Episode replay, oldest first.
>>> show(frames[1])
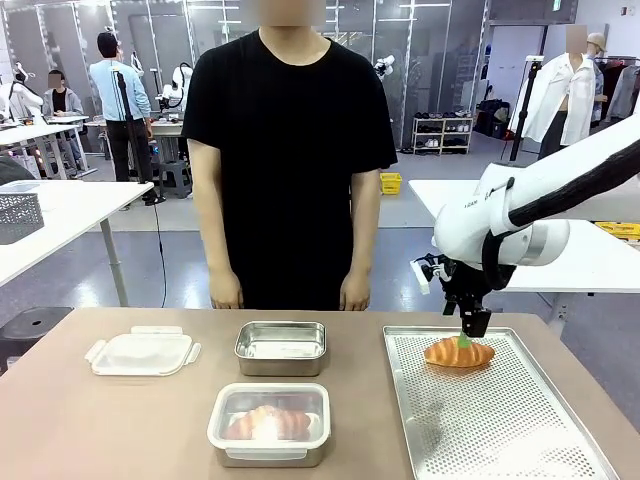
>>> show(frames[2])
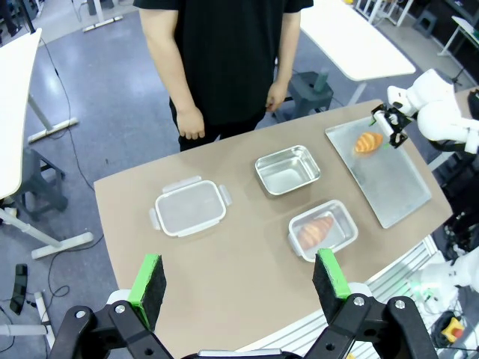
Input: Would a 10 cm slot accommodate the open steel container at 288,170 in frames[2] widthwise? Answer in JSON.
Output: {"value": false}
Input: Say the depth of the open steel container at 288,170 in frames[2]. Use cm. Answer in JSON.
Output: {"value_cm": 85.9}
